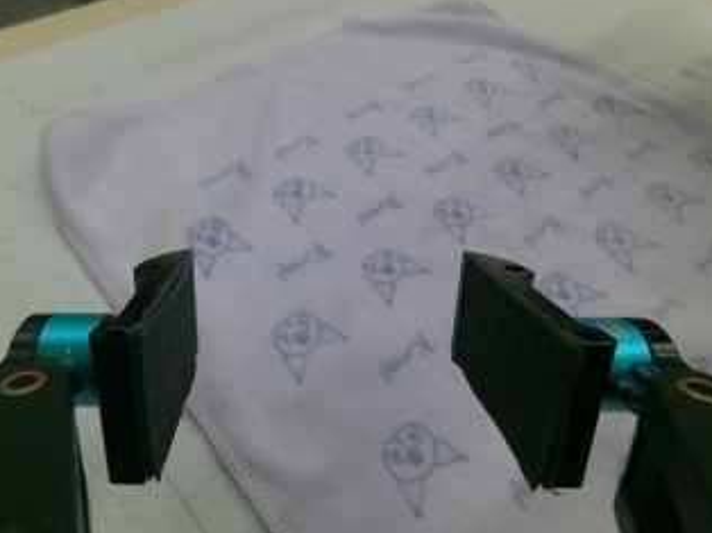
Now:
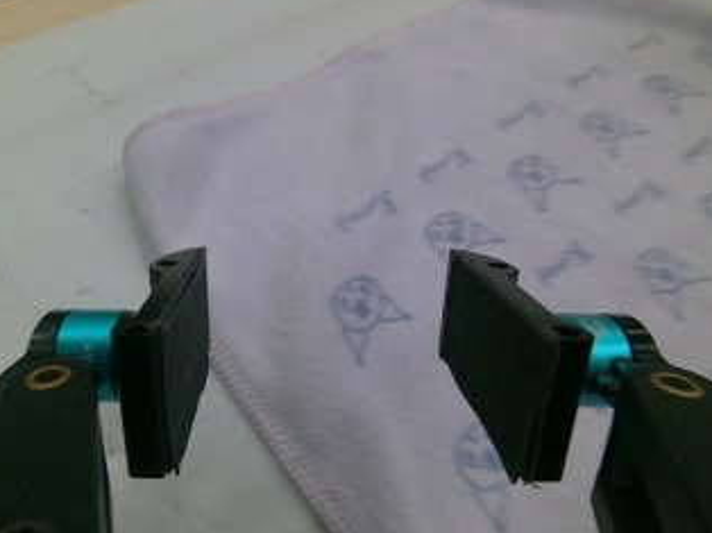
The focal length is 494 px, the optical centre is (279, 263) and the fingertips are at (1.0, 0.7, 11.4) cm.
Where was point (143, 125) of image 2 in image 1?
[55, 120]
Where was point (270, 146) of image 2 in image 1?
[159, 136]
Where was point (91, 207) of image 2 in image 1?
[15, 184]
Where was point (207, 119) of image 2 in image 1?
[108, 117]
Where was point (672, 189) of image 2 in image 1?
[474, 159]
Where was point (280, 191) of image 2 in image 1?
[162, 167]
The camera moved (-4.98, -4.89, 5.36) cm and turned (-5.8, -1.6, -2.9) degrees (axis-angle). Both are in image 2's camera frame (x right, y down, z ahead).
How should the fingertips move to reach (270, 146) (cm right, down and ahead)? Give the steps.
Match in image 1: (159, 136)
Lens distortion: small
Corrected for the turn = (159, 136) rotated by (5.8, 1.6, 2.9) degrees = (178, 76)
Disparity in x = 178 - 270 = -92 px
Pixels from centre = 178 - 279 = -101 px
Depth = (focal length * move right - pixels from centre * move ahead) / disparity = (494 * (-4.98) - (-101) * 5.36) / (-92) = (-2460.12 - (-541.36)) / (-92) = -1918.76 / (-92) = 20.9 cm
Right of the camera = (x - centre x) * depth / focal length = (270 - 279) * 20.9 / 494 = -0.4 cm
Down from the camera = (y - centre y) * depth / focal length = (146 - 263) * 20.9 / 494 = -4.9 cm
Offset = (right, down, depth) - fingertips = (-0.4, -4.9, 20.9) - (1.0, 0.7, 11.4) = (-1.4, -5.6, 9.5) cm
Would closing now pinch that exact spot? no
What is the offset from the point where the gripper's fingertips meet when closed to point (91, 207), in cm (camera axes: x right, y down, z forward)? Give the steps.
Match in image 1: (15, 184)
Lens distortion: small
Corrected for the turn = (15, 184) rotated by (5.8, 1.6, 2.9) degrees = (32, 120)
Disparity in y = 120 - 207 = -87 px
Pixels from centre = 120 - 263 = -143 px
Depth = (focal length * move down - pixels from centre * move ahead) / disparity = (494 * (-4.89) - (-143) * 5.36) / (-87) = (-2415.66 - (-766.48)) / (-87) = -1649.18 / (-87) = 19.0 cm
Right of the camera = (x - centre x) * depth / focal length = (91 - 279) * 19.0 / 494 = -7.2 cm
Down from the camera = (y - centre y) * depth / focal length = (207 - 263) * 19.0 / 494 = -2.2 cm
Offset = (right, down, depth) - fingertips = (-7.2, -2.2, 19.0) - (1.0, 0.7, 11.4) = (-8.2, -2.9, 7.6) cm
Would closing now pinch that exact spot? no
